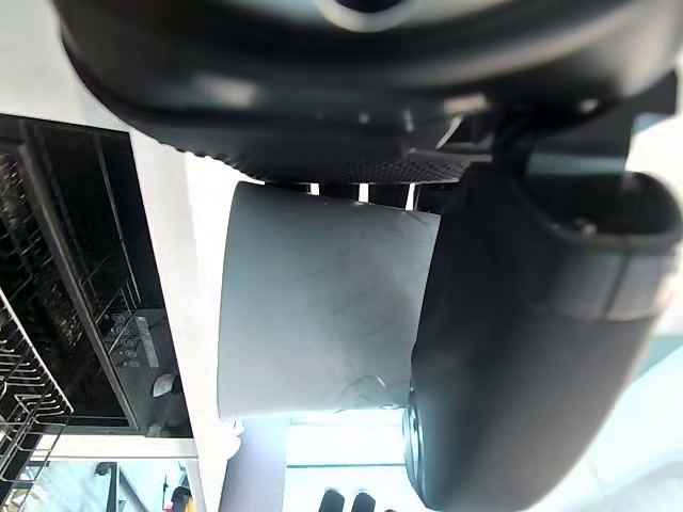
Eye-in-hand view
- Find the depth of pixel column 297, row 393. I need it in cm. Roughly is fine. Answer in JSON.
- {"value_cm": 8}
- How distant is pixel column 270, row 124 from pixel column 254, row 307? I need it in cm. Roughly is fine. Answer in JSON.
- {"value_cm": 5}
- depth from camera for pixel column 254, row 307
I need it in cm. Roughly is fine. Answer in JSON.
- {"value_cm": 8}
